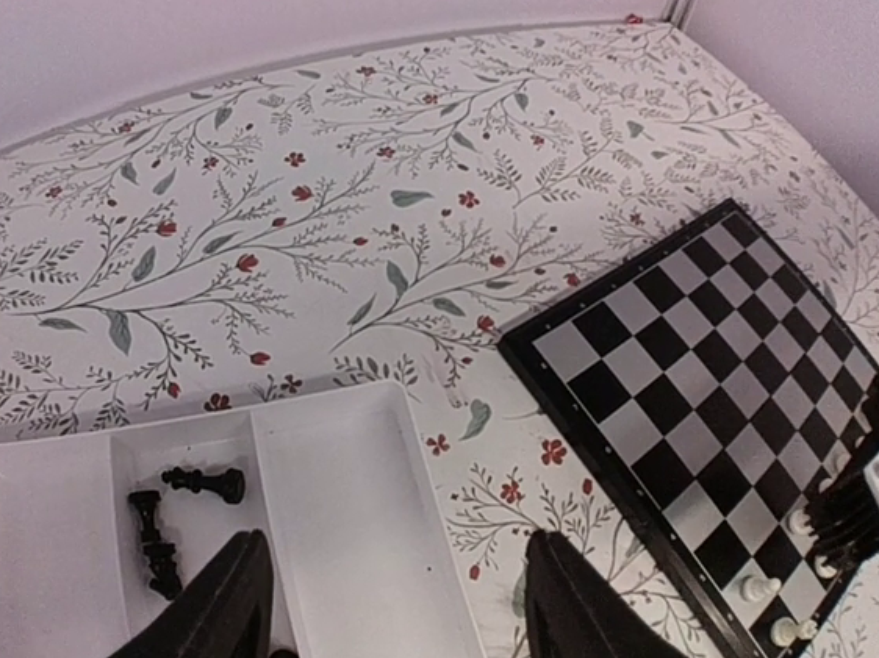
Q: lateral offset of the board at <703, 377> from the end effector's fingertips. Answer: right: 19.9 cm
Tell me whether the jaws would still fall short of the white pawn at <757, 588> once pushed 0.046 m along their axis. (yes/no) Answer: yes
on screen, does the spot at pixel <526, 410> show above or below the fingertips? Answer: above
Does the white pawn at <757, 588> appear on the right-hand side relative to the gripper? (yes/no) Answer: yes
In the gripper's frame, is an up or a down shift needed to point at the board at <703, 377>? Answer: down
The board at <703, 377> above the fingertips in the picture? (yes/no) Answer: yes
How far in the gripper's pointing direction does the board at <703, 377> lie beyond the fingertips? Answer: ~19.0 cm
